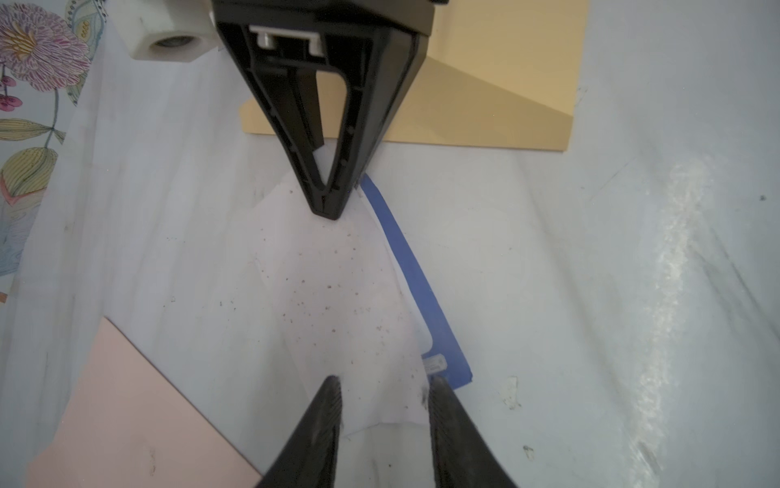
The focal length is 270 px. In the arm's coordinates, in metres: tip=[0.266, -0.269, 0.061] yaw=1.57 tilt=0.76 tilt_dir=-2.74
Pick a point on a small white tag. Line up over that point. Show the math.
Small white tag: pixel (434, 363)
Spot straight below the gripper: (422, 362)
Error right in the picture ≈ 0.006 m
Error up in the picture ≈ 0.000 m
Picture right, in the arm's axes = (cos(yaw), sin(yaw)) = (cos(1.57), sin(1.57)) = (0.001, 1.000)
Picture up, in the arm's axes = (-sin(yaw), cos(yaw)) = (-1.000, 0.001)
Move = error right × picture right + error up × picture up = 0.006 × (0.001, 1.000) + 0.000 × (-1.000, 0.001) = (0.000, 0.006) m
Target = tip + move = (0.266, -0.269) + (0.000, 0.006) = (0.266, -0.263) m
Distance to move = √(0.000² + 0.006²) = 0.006 m
Lined up to begin with (within 0.02 m)? 0.006 < 0.02, so yes
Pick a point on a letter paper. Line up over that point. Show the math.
Letter paper: pixel (338, 287)
Spot straight below the gripper: (422, 362)
Error right in the picture ≈ -0.051 m
Error up in the picture ≈ 0.038 m
Picture right, in the arm's axes = (cos(yaw), sin(yaw)) = (cos(1.57), sin(1.57)) = (0.001, 1.000)
Picture up, in the arm's axes = (-sin(yaw), cos(yaw)) = (-1.000, 0.001)
Move = error right × picture right + error up × picture up = -0.051 × (0.001, 1.000) + 0.038 × (-1.000, 0.001) = (-0.038, -0.051) m
Target = tip + move = (0.266, -0.269) + (-0.038, -0.051) = (0.228, -0.320) m
Distance to move = √((-0.038)² + (-0.051)²) = 0.064 m
Lined up to begin with (within 0.02 m)? 0.064 ≥ 0.02, so no
